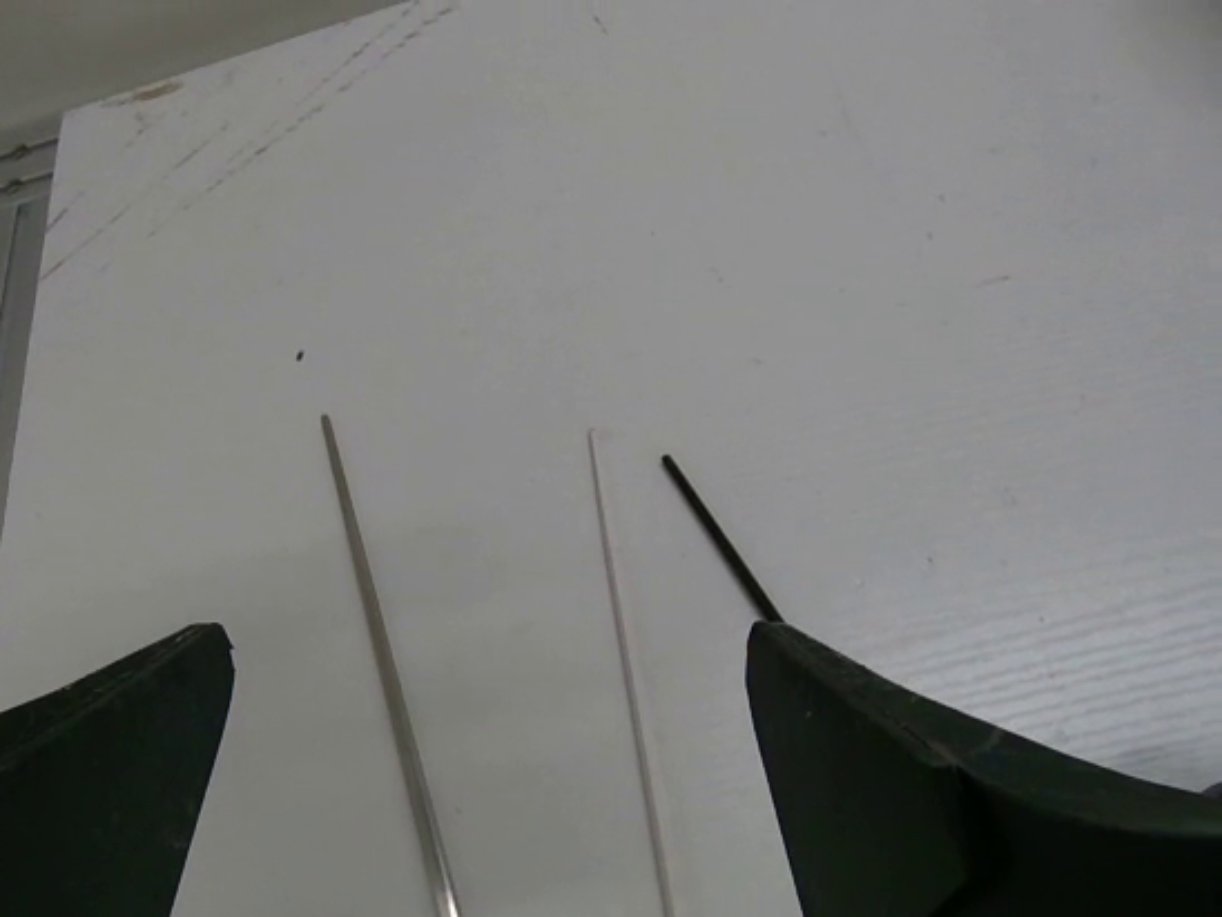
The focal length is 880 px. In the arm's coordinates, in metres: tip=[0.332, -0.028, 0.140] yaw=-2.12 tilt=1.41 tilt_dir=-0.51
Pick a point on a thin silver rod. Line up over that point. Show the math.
Thin silver rod: at (435, 864)
Spot straight below the gripper: (587, 809)
Error right in the picture ≈ -0.047 m
Error up in the picture ≈ -0.013 m
Picture right, in the arm's axes = (cos(yaw), sin(yaw)) = (cos(-2.12), sin(-2.12)) = (-0.522, -0.853)
Picture up, in the arm's axes = (-sin(yaw), cos(yaw)) = (0.853, -0.522)
Move = error right × picture right + error up × picture up = -0.047 × (-0.522, -0.853) + (-0.013) × (0.853, -0.522) = (0.013, 0.047) m
New position = tip + move = (0.332, -0.028) + (0.013, 0.047) = (0.345, 0.019) m
Length of the move = √(0.013² + 0.047²) = 0.049 m
Lined up to begin with (within 0.02 m)? 0.049 ≥ 0.02, so no
